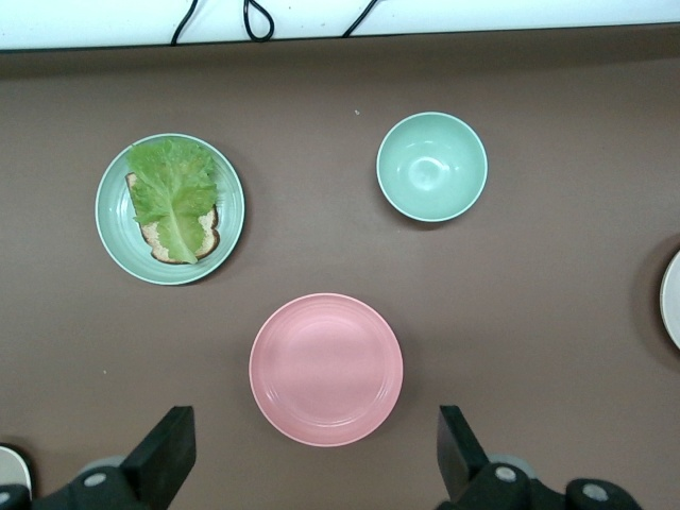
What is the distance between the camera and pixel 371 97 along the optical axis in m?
0.559

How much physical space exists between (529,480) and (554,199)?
522mm

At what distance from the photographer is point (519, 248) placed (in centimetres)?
54.8

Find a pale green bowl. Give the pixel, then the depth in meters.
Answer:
(432,166), 0.548 meters

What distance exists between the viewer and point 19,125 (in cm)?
57.1

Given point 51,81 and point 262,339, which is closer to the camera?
point 262,339

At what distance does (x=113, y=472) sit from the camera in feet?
0.354

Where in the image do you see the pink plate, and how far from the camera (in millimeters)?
(326,368), 549 millimeters

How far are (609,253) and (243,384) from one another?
52.0cm

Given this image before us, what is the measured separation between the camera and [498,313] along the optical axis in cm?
54.6

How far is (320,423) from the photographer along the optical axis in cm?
54.1

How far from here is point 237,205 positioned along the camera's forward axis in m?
0.546

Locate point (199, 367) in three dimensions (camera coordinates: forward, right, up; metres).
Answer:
(0.556, -0.195, -0.146)

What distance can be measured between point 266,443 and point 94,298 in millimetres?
308

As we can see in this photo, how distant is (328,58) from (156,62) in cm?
24.0

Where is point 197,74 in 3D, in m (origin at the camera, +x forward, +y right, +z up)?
(0.567, -0.203, 0.256)

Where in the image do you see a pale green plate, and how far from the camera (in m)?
[112, 227], 0.546 m

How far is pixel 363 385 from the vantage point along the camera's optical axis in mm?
546
